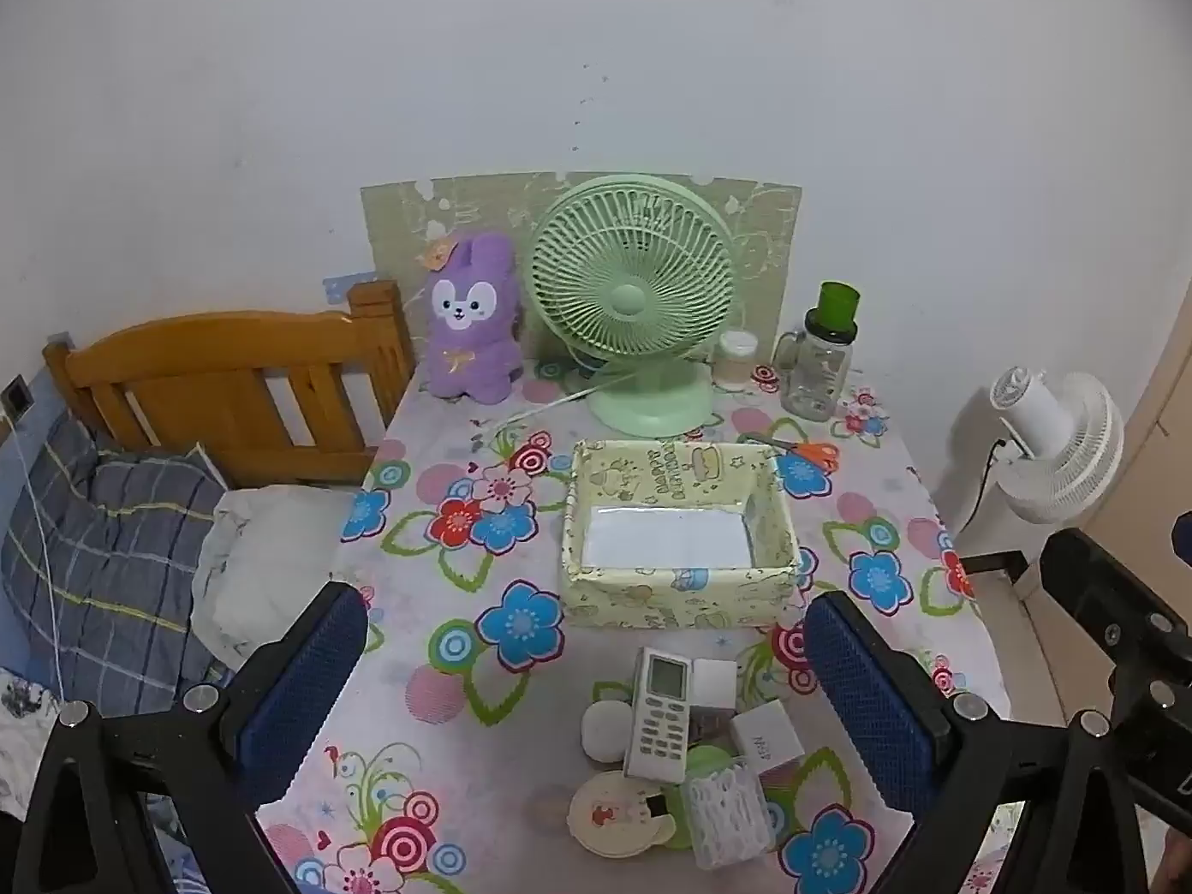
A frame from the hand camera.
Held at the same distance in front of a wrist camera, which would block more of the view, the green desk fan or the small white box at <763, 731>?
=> the green desk fan
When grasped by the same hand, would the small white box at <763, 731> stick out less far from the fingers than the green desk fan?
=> yes
